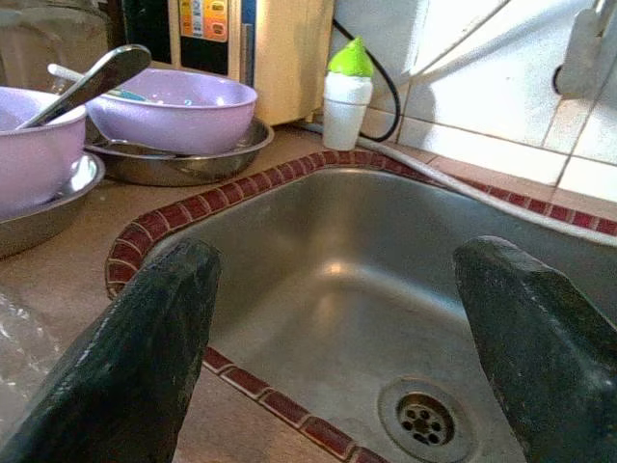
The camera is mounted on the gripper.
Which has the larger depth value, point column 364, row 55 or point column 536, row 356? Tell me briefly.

That would be point column 364, row 55.

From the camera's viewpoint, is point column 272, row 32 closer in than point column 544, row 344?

No.

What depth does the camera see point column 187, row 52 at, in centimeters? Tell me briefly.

Maybe 42 cm.

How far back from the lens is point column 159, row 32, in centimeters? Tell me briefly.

About 43 cm.

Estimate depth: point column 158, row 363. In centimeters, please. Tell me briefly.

6 cm from the camera.

